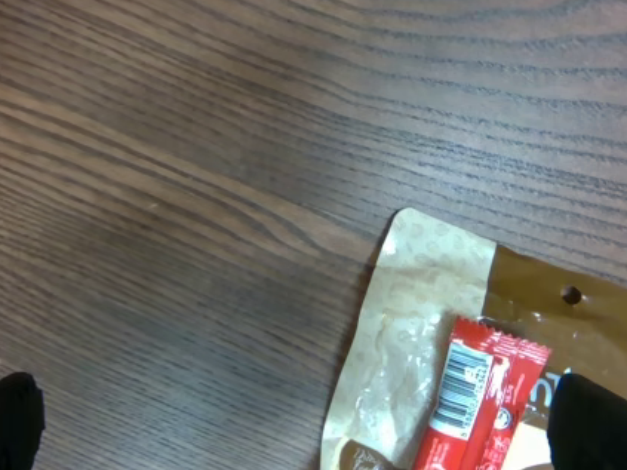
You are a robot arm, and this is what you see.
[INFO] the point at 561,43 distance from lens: 192 millimetres
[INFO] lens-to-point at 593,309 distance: 197 millimetres
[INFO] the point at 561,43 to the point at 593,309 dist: 106 millimetres
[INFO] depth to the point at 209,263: 204 millimetres
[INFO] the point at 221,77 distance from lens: 194 millimetres
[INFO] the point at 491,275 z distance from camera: 196 millimetres
